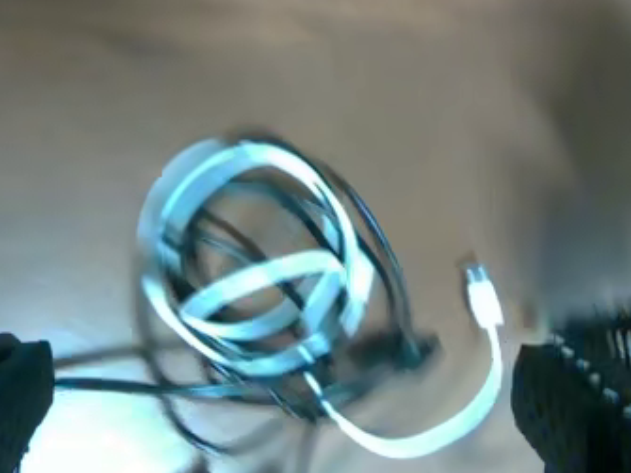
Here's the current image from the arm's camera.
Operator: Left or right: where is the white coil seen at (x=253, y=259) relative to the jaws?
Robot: Left
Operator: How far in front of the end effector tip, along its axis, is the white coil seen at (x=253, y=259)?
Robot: 154 mm
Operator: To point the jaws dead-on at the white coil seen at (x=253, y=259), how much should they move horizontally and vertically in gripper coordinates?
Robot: Left 15 mm; down 90 mm
